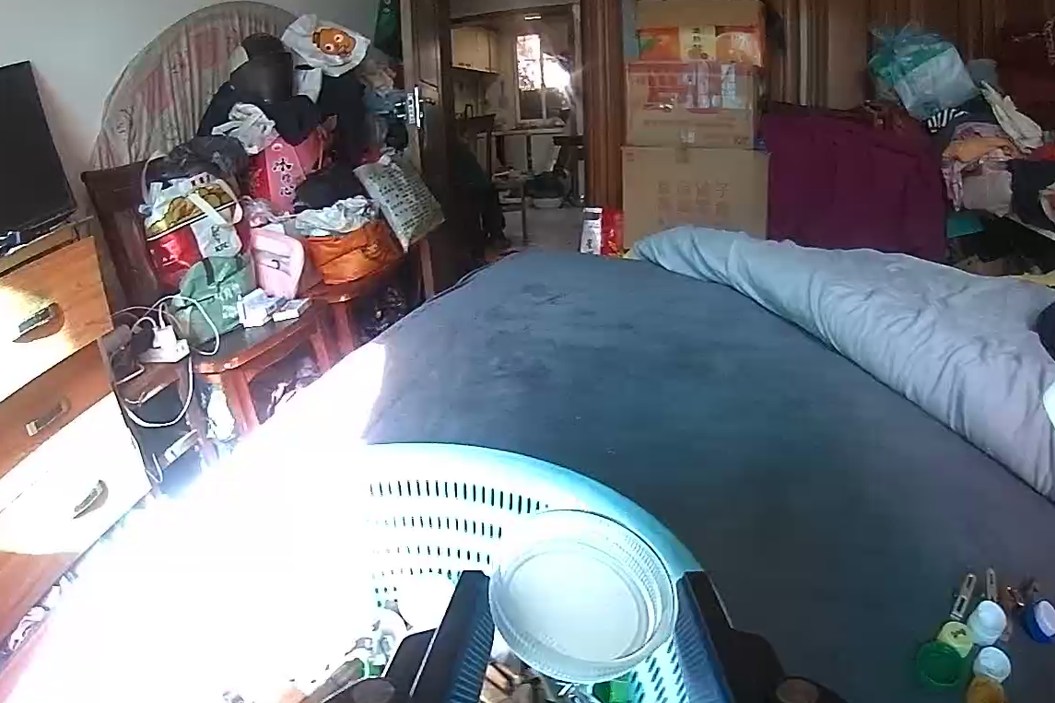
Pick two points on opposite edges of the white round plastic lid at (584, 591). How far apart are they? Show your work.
Actual size ≈ 3.9 cm
Edge pixels: (556, 677), (609, 519)
Size in pixels = √((609 - 556)² + (677 - 519)²) = 167 px
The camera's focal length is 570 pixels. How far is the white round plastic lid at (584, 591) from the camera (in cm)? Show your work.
Depth = focal length × actual size / size in pixels = 570 × 3.9 / 167 = 13.3 cm
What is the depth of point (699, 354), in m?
0.839
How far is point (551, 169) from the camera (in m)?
4.305
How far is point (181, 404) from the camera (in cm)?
122.8
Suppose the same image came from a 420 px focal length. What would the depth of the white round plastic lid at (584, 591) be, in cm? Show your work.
Depth = focal length × actual size / size in pixels = 420 × 3.9 / 167 = 9.8 cm
